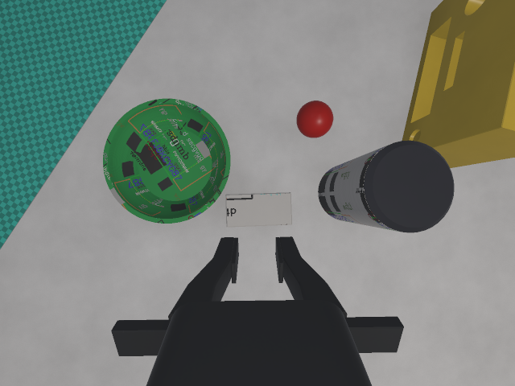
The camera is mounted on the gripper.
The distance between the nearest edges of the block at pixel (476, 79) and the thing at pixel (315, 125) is 3.6 inches.
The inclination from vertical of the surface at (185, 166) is 90°.
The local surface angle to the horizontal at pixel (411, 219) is 0°.
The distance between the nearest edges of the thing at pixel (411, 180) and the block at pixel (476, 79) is 1.8 inches.
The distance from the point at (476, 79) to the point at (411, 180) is 4.8 inches.
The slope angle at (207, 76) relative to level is 0°.
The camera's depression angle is 87°.
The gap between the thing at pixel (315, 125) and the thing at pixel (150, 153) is 3.1 inches.
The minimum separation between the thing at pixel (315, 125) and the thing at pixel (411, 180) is 1.5 inches.
